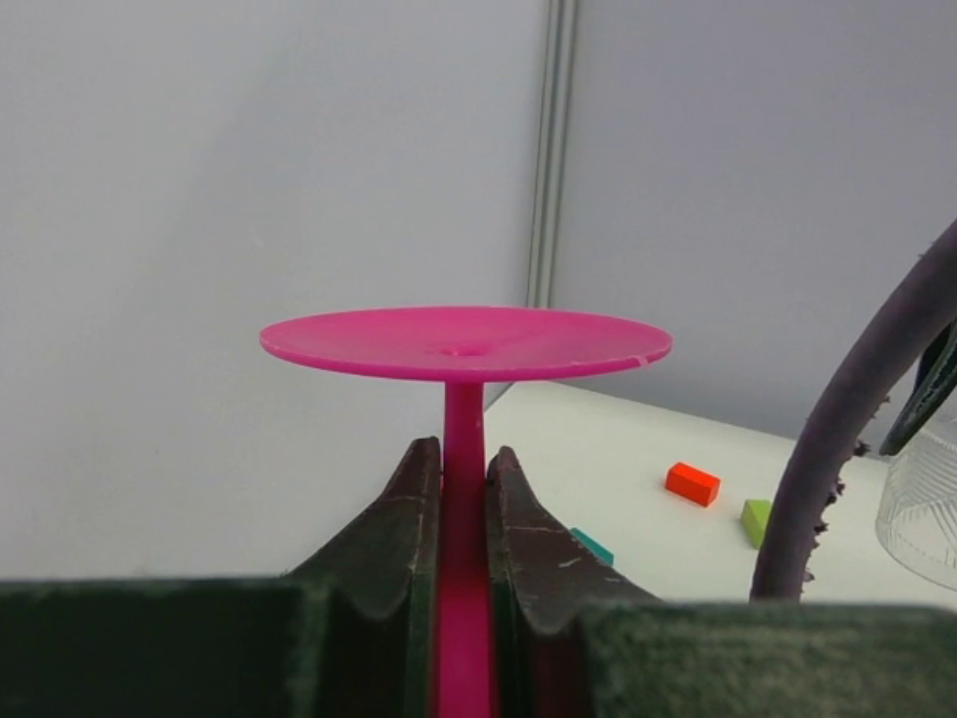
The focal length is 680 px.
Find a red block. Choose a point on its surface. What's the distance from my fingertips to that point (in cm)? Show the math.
Where the fingertips would meet: pixel (462, 462), depth ≈ 14.9 cm
Red block: pixel (692, 483), depth ≈ 72.7 cm
Forward = object depth − fingertip depth = 72.7 − 14.9 = 57.8 cm
Right of the fingertips ≈ 24.8 cm
Down from the fingertips ≈ 9.8 cm
Straight-line distance = √(forward² + right² + down²) = √(57.8² + 24.8² + 9.8²) = 63.7 cm
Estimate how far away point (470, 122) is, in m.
0.724
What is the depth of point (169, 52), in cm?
38.2
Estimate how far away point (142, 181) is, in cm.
38.5
